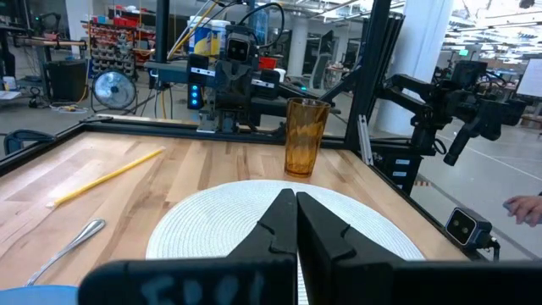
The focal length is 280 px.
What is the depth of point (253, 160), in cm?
53.6
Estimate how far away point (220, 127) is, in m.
0.68
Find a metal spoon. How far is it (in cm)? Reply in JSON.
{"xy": [95, 225], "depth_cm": 32.4}
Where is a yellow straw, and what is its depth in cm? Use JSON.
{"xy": [53, 204], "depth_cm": 34.9}
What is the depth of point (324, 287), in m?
0.07
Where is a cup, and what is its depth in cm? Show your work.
Location: (307, 113)
Edge pixels: (286, 135), (320, 140)
Apparent span = √((320 − 286)² + (140 − 135)²) = 34 px
Physical span ≈ 6.5 cm
Depth = focal length × physical span / apparent span = 280 × 6.5 / 34 = 53.5 cm
